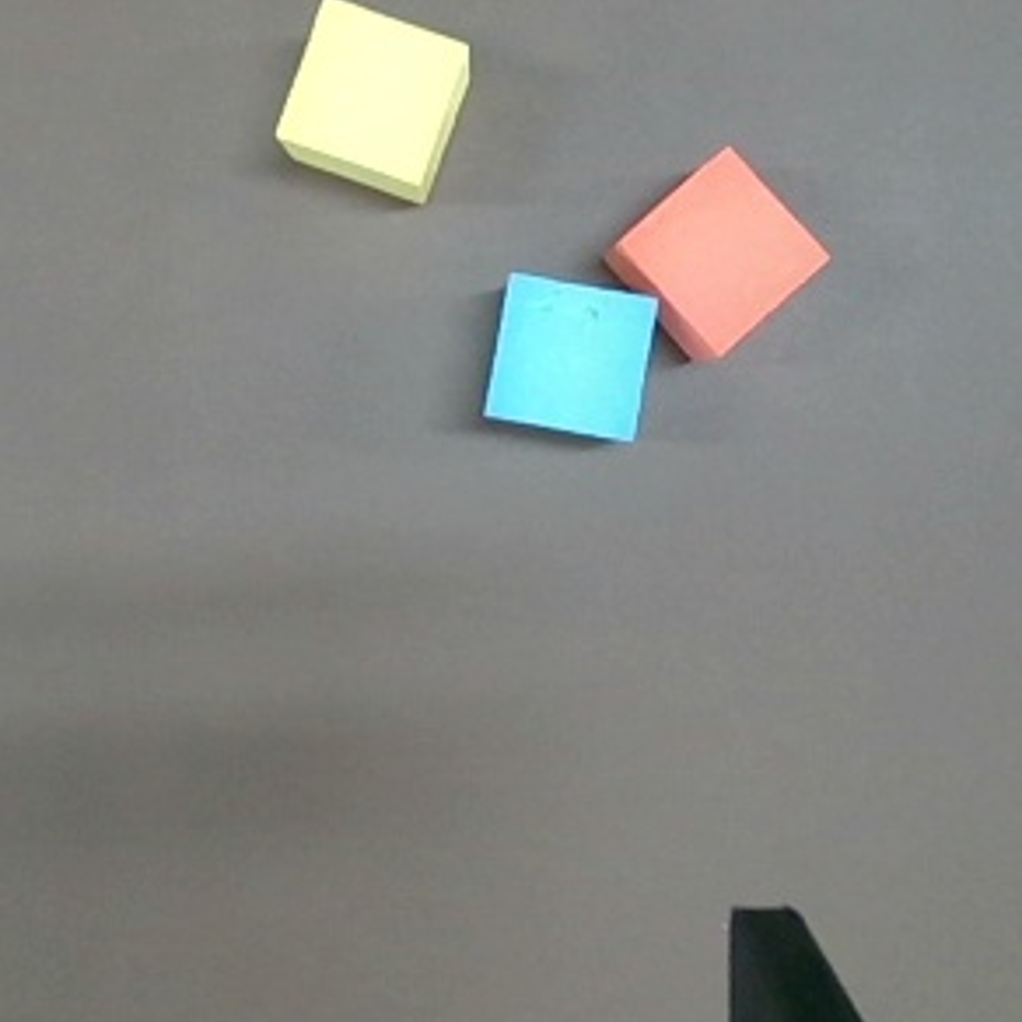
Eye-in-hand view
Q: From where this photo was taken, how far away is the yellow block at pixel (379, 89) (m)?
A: about 0.543 m
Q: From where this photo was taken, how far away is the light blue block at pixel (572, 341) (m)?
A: about 0.544 m
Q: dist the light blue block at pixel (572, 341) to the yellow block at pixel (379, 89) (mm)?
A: about 127 mm
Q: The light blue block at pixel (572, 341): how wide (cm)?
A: about 5.9 cm
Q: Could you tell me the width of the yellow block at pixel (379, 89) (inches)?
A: about 2.5 in
